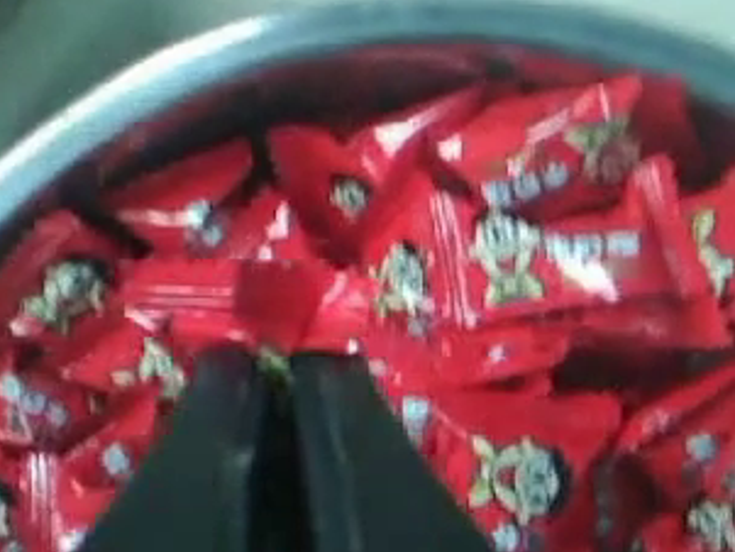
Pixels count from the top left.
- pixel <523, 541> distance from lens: 20.0 cm.
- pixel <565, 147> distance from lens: 19.4 cm.
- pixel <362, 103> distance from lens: 21.2 cm.
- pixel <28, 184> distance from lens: 20.1 cm.
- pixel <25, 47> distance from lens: 23.5 cm.
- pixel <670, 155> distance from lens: 19.8 cm.
